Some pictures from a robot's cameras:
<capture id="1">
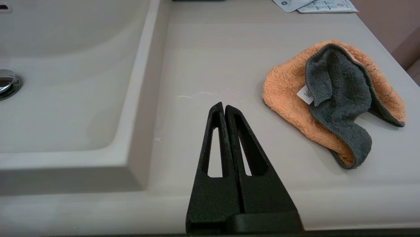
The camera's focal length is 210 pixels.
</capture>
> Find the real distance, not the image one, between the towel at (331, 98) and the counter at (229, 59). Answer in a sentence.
Measured in 3D, the distance from the towel at (331, 98) to the counter at (229, 59) is 148 mm.
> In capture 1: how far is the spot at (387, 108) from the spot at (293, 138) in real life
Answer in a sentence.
From the spot at (293, 138) to the spot at (387, 108) it is 124 mm.
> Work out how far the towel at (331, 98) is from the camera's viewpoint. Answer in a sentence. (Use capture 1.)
The camera sees the towel at (331, 98) at a depth of 248 mm.
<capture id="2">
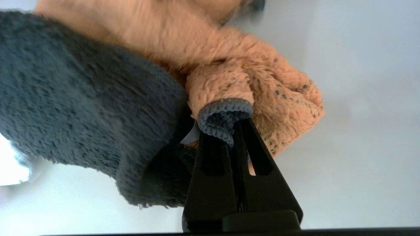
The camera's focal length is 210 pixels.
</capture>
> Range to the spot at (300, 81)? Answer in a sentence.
In this image, the depth of the spot at (300, 81) is roughly 127 mm.
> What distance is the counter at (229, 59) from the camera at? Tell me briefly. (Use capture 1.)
The depth at the counter at (229, 59) is 313 mm.
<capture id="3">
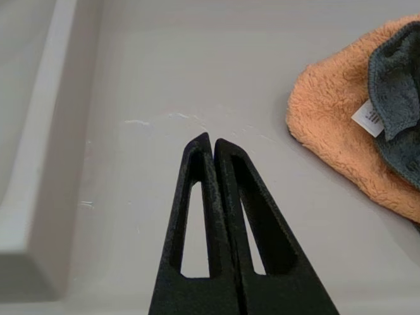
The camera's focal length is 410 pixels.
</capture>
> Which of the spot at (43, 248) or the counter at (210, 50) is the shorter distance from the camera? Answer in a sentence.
Looking at the spot at (43, 248) and the counter at (210, 50), the camera sits closer to the spot at (43, 248).
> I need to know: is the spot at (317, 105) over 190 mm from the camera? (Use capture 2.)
No.
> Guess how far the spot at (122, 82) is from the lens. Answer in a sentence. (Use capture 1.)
Measured from the camera, the spot at (122, 82) is 315 mm away.
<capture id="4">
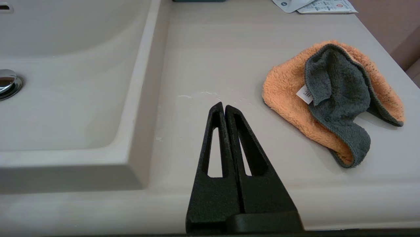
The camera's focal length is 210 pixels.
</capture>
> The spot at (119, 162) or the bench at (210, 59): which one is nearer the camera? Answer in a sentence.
Out of the spot at (119, 162) and the bench at (210, 59), closest to the camera is the spot at (119, 162).
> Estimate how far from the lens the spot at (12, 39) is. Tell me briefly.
The depth at the spot at (12, 39) is 391 mm.
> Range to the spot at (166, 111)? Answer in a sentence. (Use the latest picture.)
Seen from the camera, the spot at (166, 111) lies at a depth of 268 mm.
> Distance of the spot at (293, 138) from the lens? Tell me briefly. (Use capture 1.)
The spot at (293, 138) is at a depth of 245 mm.
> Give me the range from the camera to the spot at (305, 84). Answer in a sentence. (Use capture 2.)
The range from the camera to the spot at (305, 84) is 128 mm.
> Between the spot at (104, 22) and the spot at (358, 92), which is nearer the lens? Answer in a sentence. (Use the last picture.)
Depth-wise, of the spot at (358, 92) and the spot at (104, 22), the nearer is the spot at (358, 92).
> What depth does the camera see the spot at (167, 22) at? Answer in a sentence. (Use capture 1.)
The spot at (167, 22) lies at roughly 363 mm from the camera.
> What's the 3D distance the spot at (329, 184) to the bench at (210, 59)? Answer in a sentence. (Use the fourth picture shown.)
The real-world distance between the spot at (329, 184) and the bench at (210, 59) is approximately 224 mm.
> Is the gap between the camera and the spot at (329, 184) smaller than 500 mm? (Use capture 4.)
Yes.
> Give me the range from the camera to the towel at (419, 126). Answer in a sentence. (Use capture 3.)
In camera coordinates, the towel at (419, 126) has a depth of 258 mm.
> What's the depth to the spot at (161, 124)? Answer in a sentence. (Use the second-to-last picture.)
The spot at (161, 124) lies at roughly 278 mm from the camera.
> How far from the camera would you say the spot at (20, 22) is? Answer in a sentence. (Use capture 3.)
The spot at (20, 22) appears at a camera distance of 352 mm.
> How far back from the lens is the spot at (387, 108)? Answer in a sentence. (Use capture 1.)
The spot at (387, 108) has a depth from the camera of 252 mm.
